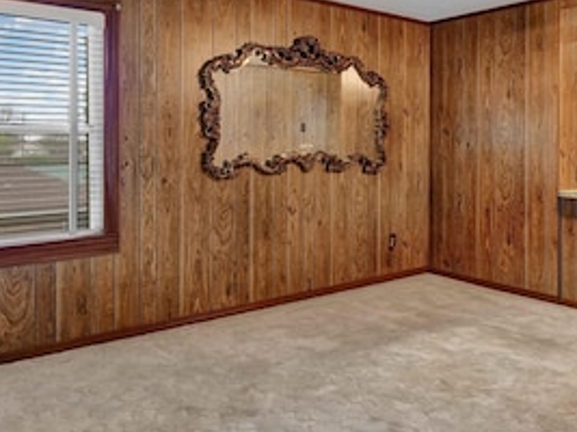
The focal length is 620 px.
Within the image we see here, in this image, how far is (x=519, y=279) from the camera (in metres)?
4.88

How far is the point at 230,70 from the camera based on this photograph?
181 inches

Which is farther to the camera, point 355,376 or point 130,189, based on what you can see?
point 130,189

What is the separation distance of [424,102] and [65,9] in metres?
3.09

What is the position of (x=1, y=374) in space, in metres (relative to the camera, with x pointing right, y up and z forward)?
(-1.46, -0.81, 3.79)

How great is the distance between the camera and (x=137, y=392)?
3402 mm

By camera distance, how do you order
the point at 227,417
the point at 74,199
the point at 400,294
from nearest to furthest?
the point at 227,417 → the point at 74,199 → the point at 400,294

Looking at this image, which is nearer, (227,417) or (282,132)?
(227,417)

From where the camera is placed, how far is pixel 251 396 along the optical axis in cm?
324

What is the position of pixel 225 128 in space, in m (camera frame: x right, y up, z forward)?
(-0.41, 0.65, 4.61)

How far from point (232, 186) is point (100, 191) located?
892 millimetres

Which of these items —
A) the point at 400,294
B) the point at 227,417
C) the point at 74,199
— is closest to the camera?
the point at 227,417

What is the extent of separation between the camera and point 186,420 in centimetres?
303

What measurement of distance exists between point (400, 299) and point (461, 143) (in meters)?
1.54

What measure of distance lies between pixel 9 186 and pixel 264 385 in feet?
6.18

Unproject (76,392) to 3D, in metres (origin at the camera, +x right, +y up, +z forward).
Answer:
(-0.99, -0.85, 3.46)

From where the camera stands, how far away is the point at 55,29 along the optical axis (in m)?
3.97

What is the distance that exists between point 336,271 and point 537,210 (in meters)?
1.73

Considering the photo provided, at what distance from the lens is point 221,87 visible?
4.58 meters

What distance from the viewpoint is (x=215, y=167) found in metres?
4.55

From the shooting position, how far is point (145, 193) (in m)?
4.35

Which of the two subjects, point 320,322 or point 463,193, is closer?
point 320,322

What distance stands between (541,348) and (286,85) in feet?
8.90
